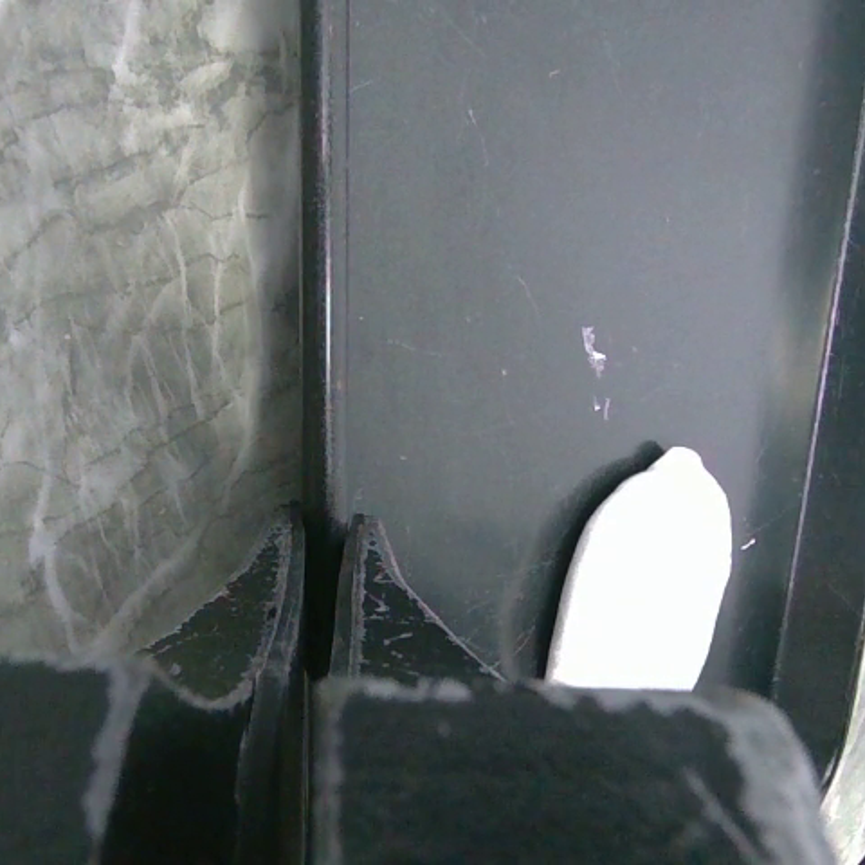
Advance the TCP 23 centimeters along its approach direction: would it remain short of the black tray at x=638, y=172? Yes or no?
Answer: no
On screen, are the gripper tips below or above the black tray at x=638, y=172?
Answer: below
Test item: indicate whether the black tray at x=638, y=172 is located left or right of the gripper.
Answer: right
